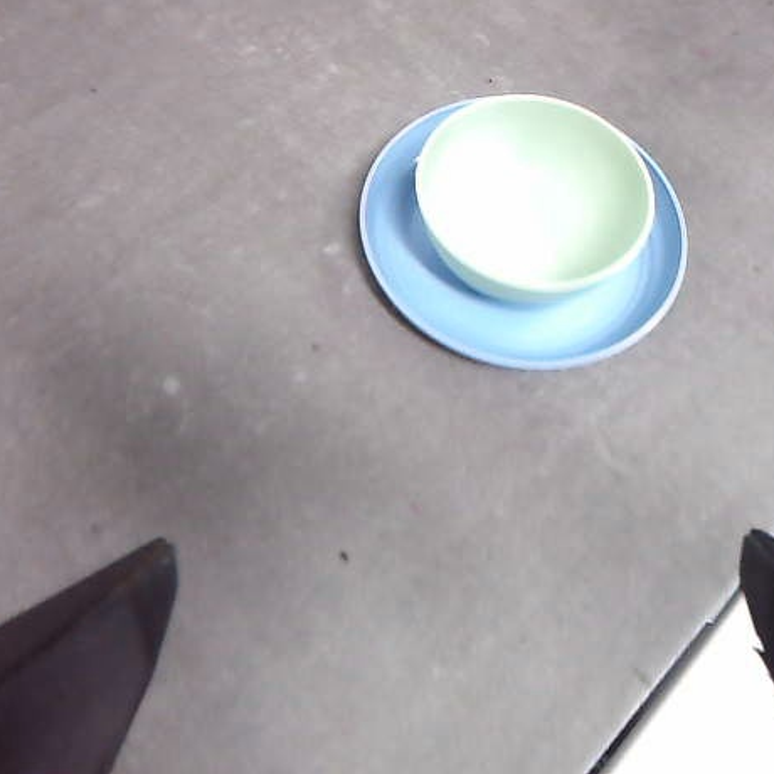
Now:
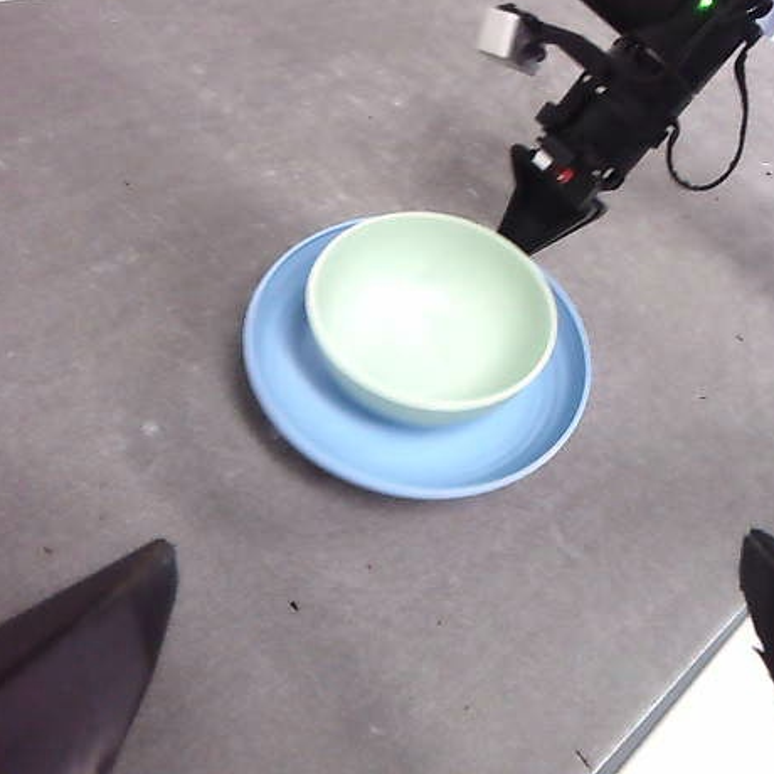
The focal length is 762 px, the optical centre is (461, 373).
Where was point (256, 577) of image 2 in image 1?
[307, 532]
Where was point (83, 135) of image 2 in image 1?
[41, 34]
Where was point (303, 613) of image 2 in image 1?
[357, 562]
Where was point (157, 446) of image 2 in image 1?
[187, 404]
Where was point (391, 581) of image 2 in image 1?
[439, 520]
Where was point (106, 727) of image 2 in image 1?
on the gripper
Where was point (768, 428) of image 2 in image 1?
out of view
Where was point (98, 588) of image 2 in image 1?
on the gripper
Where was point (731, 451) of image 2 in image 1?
out of view
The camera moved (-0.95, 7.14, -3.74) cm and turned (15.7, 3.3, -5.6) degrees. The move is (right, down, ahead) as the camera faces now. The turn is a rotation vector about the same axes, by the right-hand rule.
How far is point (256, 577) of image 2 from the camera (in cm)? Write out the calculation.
Same point in image 1: (307, 532)
Lens distortion: small
With the camera's turn undone = (307, 532) rotated by (-15.7, -3.3, 5.6) degrees = (215, 753)
Disparity in y = 753 - 577 = 176 px
Pixels from centre = 753 - 373 = 380 px
Depth = (focal length * move down - pixels from centre * move ahead) / disparity = (762 * 7.14 - 380 * (-3.74)) / 176 = (5440.68 - (-1421.2)) / 176 = 6861.88 / 176 = 39.0 cm
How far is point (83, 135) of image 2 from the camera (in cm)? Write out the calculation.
Same point in image 1: (41, 34)
Lens distortion: small
With the camera's turn undone = (41, 34) rotated by (-15.7, -3.3, 5.6) degrees = (45, 217)
Disparity in y = 217 - 135 = 82 px
Pixels from centre = 217 - 373 = -156 px
Depth = (focal length * move down - pixels from centre * move ahead) / disparity = (762 * 7.14 - (-156) * (-3.74)) / 82 = (5440.68 - 583.44) / 82 = 4857.24 / 82 = 59.2 cm
